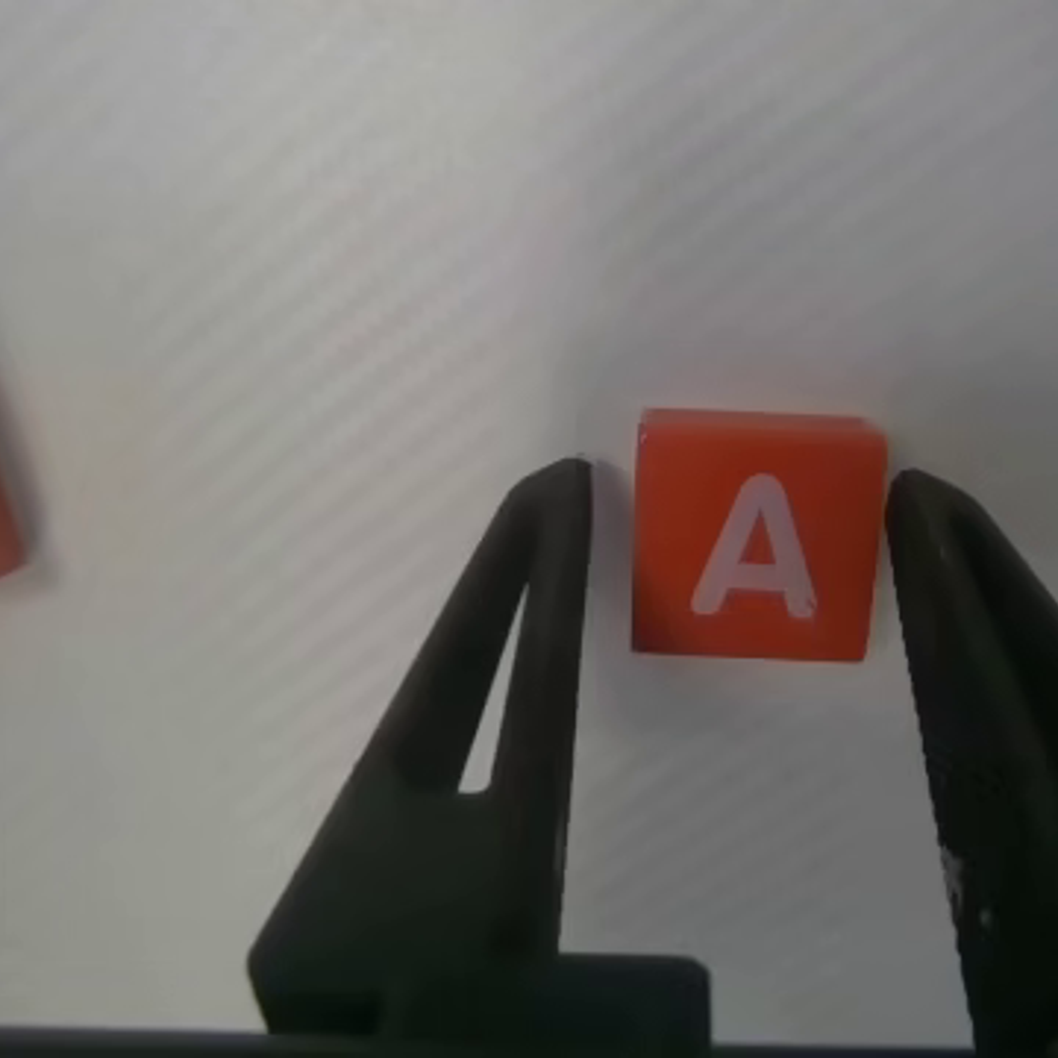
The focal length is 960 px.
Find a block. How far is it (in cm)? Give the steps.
Location: (759, 483)
Opposite edges: (636, 529), (877, 541)
Apparent span = sqrt((877 - 636)^2 + (541 - 529)^2) = 241 px
Actual span: about 2.8 cm
Distance from the camera = focal length * actual span / apparent span = 960 * 2.8 / 241 = 11.2 cm
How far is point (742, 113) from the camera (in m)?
0.113
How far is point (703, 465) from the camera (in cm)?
11.0
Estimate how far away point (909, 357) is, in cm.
12.0
